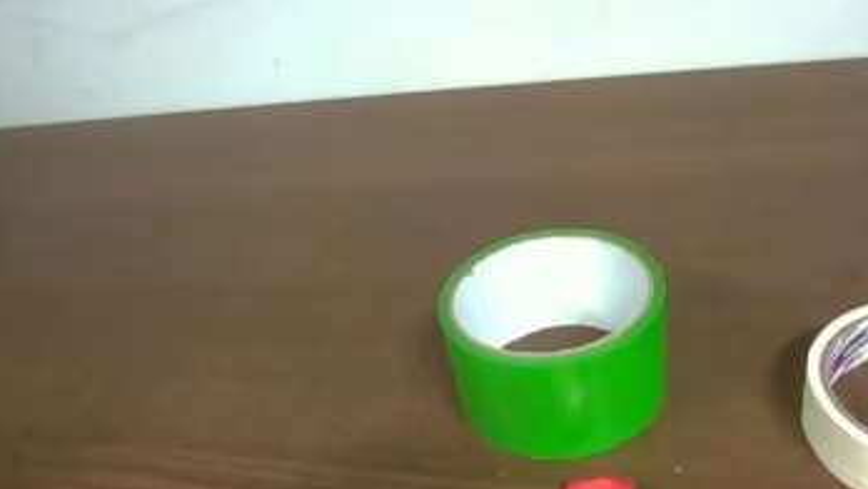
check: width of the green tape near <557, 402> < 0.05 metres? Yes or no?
no
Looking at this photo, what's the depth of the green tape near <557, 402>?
30.0 centimetres
